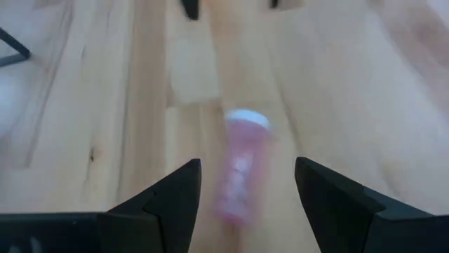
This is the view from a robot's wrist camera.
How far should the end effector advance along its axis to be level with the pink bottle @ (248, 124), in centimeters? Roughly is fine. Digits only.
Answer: 5
